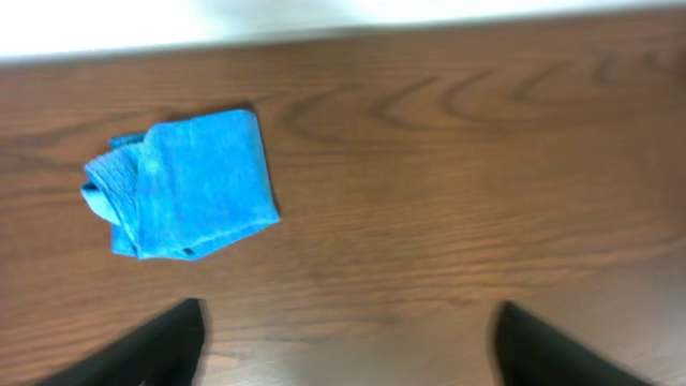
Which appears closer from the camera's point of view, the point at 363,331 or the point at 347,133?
the point at 363,331

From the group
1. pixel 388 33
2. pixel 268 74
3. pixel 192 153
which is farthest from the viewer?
pixel 388 33

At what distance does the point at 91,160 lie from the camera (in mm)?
377

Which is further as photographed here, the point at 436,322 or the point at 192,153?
the point at 436,322

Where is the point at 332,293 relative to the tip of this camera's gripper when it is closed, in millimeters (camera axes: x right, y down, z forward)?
(-14, 78, 296)

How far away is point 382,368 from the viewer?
38.6cm

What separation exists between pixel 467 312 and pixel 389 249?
120mm

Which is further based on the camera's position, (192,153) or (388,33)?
(388,33)

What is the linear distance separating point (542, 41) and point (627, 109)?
0.155m

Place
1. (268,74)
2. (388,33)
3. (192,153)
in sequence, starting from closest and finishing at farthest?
(192,153)
(268,74)
(388,33)

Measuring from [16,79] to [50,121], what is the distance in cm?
6.1

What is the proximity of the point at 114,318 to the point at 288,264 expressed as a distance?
0.609 ft

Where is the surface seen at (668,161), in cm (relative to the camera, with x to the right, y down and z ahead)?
(45.2, -4.5, 48.3)

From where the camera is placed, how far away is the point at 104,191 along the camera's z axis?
329 millimetres

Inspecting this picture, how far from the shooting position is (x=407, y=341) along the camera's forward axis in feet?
1.294

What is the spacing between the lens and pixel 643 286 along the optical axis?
447 mm

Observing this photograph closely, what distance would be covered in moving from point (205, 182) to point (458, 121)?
0.313 meters

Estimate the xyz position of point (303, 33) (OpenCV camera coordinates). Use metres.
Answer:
(-0.053, -0.200, 0.435)

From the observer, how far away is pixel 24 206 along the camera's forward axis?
0.361 m

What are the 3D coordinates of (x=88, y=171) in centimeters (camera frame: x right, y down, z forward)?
(-25.2, -2.2, 33.6)

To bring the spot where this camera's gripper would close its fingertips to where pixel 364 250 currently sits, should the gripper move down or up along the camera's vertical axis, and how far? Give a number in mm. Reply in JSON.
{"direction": "down", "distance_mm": 32}

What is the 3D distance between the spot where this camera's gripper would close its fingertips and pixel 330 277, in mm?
305

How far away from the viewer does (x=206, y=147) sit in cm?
36.1

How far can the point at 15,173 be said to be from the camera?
36.4 cm

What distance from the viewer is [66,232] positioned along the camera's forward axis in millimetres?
362

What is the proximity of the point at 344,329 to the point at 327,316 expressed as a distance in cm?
2.4

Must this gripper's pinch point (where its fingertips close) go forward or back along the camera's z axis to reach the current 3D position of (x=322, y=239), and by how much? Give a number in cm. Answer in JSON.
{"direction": "forward", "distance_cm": 30.4}
